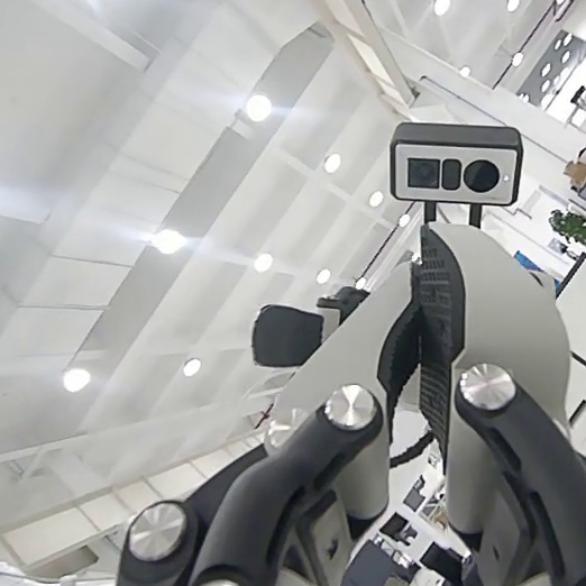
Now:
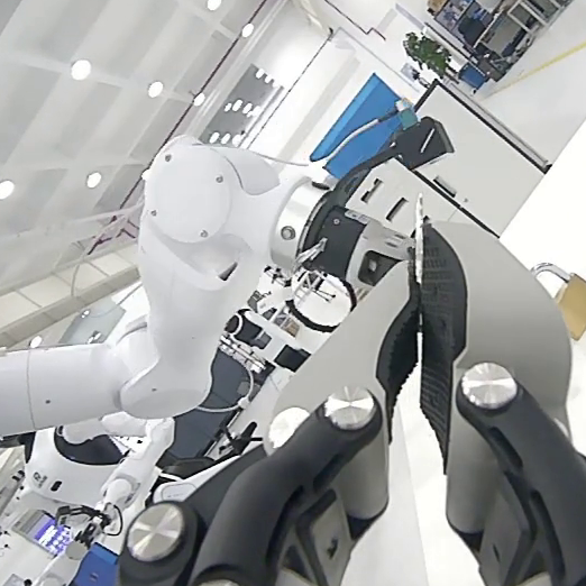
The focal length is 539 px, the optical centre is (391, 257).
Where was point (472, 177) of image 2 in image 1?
out of view
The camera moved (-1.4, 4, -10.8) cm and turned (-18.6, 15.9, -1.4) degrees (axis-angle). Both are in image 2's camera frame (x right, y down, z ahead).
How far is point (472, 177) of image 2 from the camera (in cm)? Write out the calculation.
In image 1: out of view, so can't triangulate
Depth ~ 280.2 cm
